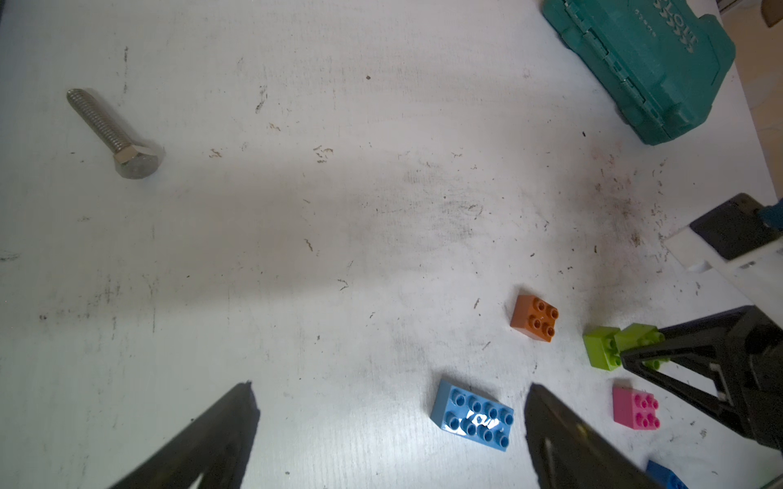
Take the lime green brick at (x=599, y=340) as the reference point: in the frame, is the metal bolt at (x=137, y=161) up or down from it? Up.
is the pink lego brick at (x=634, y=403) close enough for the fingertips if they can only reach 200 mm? No.
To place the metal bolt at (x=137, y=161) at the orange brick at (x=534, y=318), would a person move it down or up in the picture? Down.
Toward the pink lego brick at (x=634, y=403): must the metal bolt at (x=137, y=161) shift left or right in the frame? Right.
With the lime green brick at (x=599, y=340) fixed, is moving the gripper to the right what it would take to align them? Yes.
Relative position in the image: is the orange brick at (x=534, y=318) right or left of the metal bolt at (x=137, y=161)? Right.
